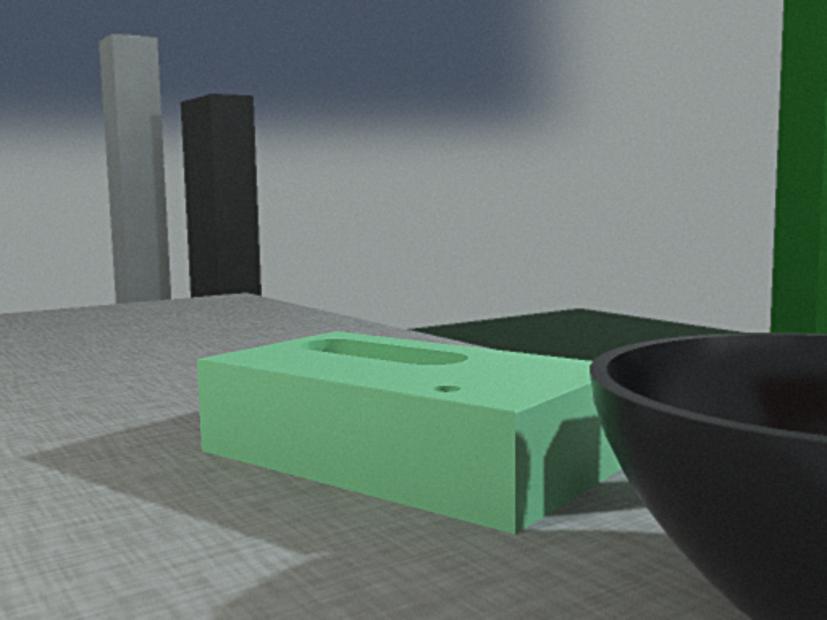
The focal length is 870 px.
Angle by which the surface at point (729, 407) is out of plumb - 26°
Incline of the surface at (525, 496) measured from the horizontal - 90°
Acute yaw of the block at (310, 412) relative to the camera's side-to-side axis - 38°
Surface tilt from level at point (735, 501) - 68°
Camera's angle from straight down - 82°
